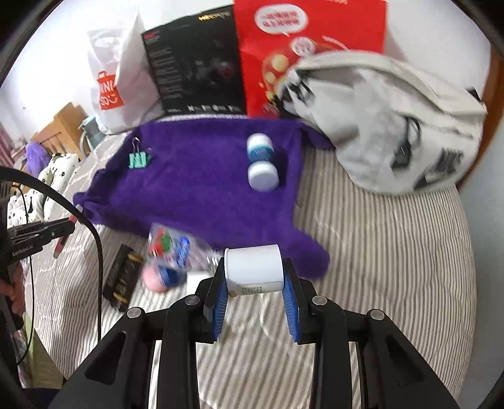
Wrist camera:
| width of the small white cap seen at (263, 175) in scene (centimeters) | 3.6 |
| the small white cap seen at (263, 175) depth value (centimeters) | 22.5 |
